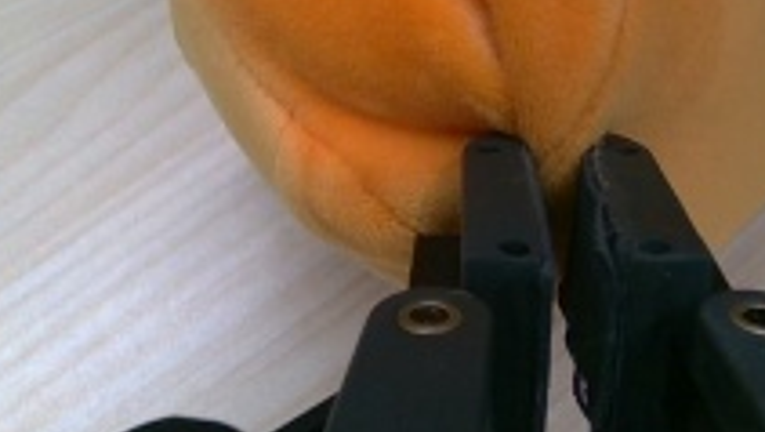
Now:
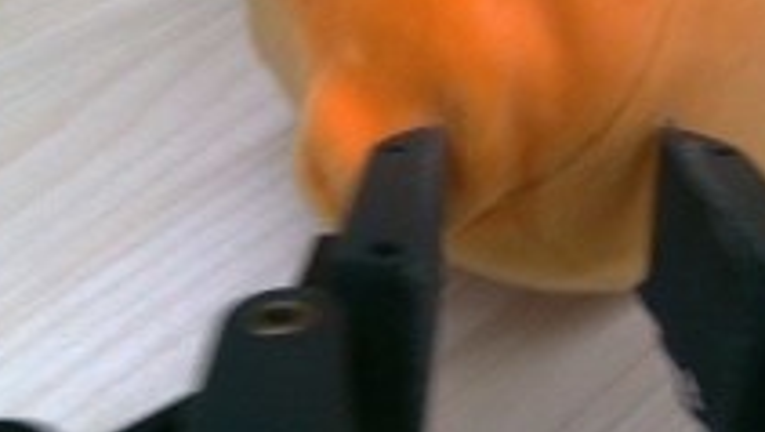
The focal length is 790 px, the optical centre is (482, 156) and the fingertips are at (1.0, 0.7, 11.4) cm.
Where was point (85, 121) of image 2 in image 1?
[12, 118]
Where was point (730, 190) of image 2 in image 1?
[621, 188]
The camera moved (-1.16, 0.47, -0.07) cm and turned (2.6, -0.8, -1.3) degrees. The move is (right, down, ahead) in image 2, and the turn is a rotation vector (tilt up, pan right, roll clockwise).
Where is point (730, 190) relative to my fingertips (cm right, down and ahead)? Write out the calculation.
Match in image 1: (621, 188)
Lens distortion: small
Corrected for the turn = (621, 188) rotated by (-2.6, 0.8, 1.3) degrees = (632, 227)
Shift in x = 632 - 730 = -98 px
Pixels from centre = 632 - 482 = 150 px
Depth = (focal length * move right - pixels from centre * move ahead) / shift = (790 * (-1.16) - 150 * (-0.07)) / (-98) = (-916.4 - (-10.5)) / (-98) = -905.9 / (-98) = 9.2 cm
Right of the camera = (x - centre x) * depth / focal length = (730 - 482) * 9.2 / 790 = 2.9 cm
Down from the camera = (y - centre y) * depth / focal length = (190 - 156) * 9.2 / 790 = 0.4 cm
From the fingertips = (right, down, depth) - fingertips = (2.9, 0.4, 9.2) - (1.0, 0.7, 11.4) = (1.9, -0.3, -2.2) cm
Between the fingers? yes
